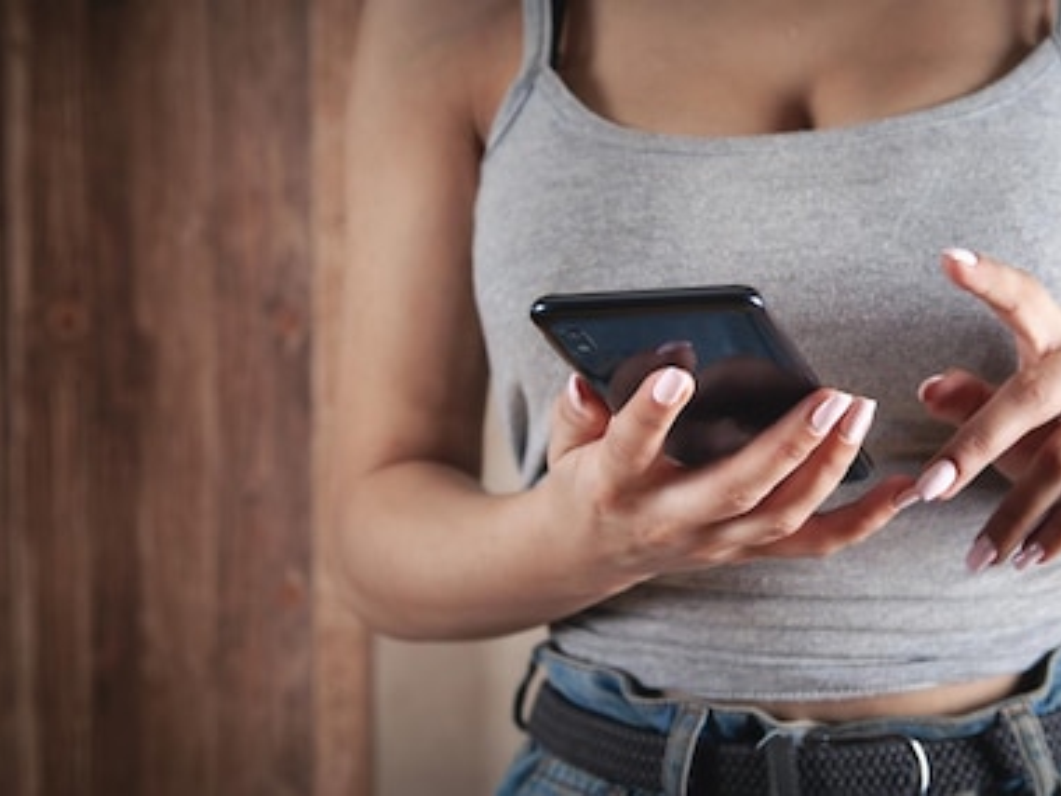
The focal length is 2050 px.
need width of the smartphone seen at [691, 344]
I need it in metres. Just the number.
0.07

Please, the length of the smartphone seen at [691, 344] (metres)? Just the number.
0.14

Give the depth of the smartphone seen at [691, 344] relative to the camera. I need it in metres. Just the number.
0.77

